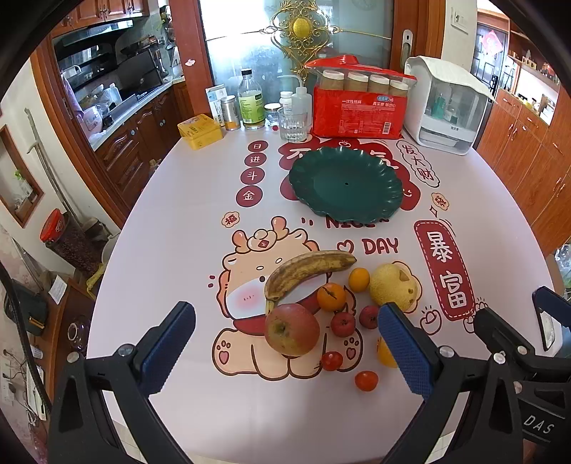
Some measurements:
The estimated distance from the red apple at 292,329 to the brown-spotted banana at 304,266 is 9.9 centimeters.
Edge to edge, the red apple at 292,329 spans 6.5 centimeters.
